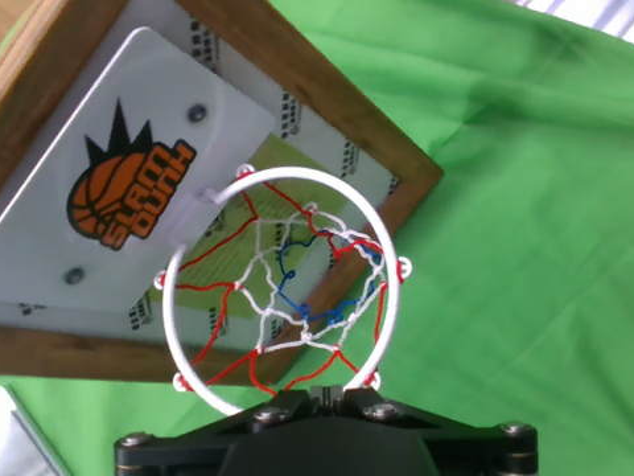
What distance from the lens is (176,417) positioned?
58.5 cm

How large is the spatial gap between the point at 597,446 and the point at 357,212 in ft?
0.951

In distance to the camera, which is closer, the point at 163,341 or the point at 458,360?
the point at 163,341

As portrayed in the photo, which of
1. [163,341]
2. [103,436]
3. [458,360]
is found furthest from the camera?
[103,436]

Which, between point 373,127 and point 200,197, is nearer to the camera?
point 200,197

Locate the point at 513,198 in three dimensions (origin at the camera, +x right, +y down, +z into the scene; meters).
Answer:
(0.169, -0.034, 0.508)

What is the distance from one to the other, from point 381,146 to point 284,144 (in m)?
0.092

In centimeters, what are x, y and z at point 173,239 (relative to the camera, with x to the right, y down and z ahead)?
(-8.7, 0.1, 36.6)

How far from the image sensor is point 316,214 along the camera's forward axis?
0.442 metres

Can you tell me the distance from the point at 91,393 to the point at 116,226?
13.17 inches

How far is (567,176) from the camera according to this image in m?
0.498

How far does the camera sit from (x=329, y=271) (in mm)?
516

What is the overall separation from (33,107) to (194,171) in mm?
97

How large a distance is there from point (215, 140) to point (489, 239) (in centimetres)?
27.5

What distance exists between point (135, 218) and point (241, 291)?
11.9 cm

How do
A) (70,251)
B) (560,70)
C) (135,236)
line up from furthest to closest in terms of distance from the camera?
(560,70) → (135,236) → (70,251)

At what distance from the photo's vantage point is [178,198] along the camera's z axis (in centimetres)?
35.2

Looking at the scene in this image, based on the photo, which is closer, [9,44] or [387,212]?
[9,44]

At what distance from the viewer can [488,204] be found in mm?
513

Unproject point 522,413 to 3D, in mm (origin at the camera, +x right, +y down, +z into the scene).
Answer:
(180, 154, 522)

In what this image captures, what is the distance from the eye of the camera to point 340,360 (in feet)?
1.798

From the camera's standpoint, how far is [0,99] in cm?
25.8

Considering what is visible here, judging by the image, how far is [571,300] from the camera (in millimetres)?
506
